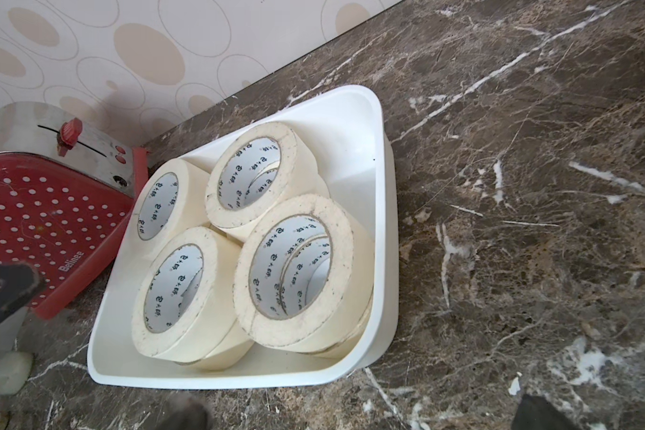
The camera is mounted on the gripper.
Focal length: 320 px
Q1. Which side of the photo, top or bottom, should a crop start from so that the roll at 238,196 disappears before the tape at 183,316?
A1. top

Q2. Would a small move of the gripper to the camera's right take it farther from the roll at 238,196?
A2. yes

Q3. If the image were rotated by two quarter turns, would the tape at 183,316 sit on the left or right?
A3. right

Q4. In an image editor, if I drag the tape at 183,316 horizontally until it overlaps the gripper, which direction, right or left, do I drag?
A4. right

